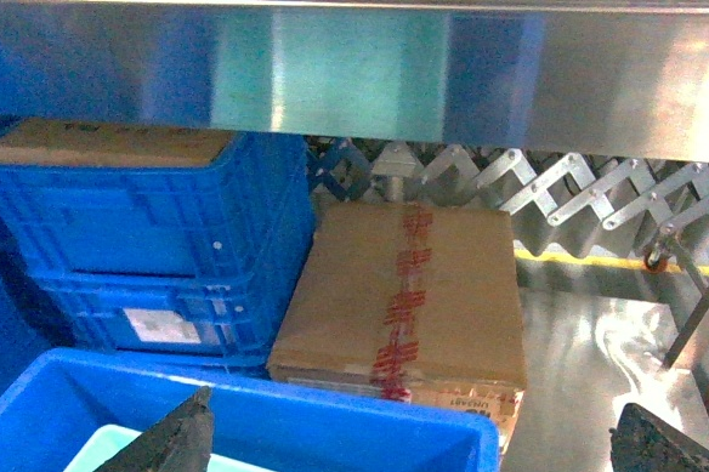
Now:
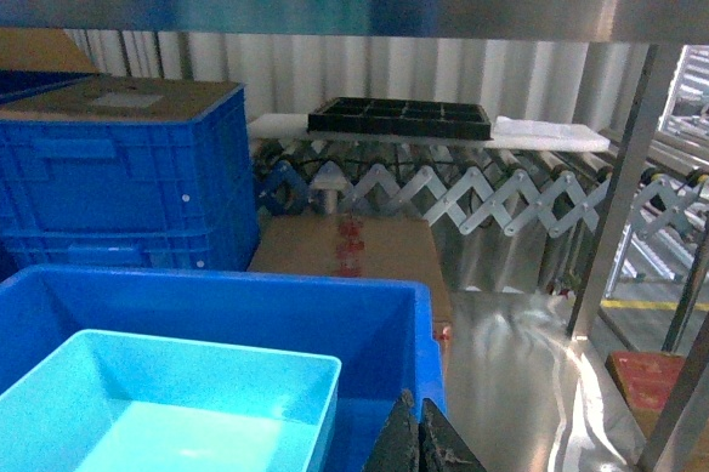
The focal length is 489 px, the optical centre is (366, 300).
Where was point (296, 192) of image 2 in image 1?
[358, 169]
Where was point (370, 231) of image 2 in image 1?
[440, 230]
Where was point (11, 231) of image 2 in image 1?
[39, 271]
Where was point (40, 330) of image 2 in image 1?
[65, 419]
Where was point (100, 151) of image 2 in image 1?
[116, 201]
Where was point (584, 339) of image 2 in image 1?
[686, 373]
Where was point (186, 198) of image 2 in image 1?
[217, 245]
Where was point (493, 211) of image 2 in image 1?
[592, 201]
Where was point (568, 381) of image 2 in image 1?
hidden
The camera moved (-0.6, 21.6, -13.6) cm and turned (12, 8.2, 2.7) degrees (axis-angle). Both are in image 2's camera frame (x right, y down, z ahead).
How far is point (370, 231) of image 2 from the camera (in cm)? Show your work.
In image 1: (440, 230)
Lens distortion: small
Without the rotation = (440, 230) rotated by (-12, -8.2, -2.7) degrees = (368, 332)
Shift in y = 332 - 231 = 101 px
Pixels from centre = 332 - 300 = 32 px
Depth = (focal length * move down - pixels from centre * move ahead) / shift = (489 * 21.6 - 32 * (-13.6)) / 101 = (10562.4 - (-435.2)) / 101 = 10997.6 / 101 = 108.9 cm
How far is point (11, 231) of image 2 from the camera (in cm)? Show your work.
In image 1: (39, 271)
Lens distortion: small
Without the rotation = (39, 271) rotated by (-12, -8.2, -2.7) degrees = (-78, 396)
Shift in y = 396 - 231 = 165 px
Pixels from centre = 396 - 300 = 96 px
Depth = (focal length * move down - pixels from centre * move ahead) / shift = (489 * 21.6 - 96 * (-13.6)) / 165 = (10562.4 - (-1305.6)) / 165 = 11868 / 165 = 71.9 cm
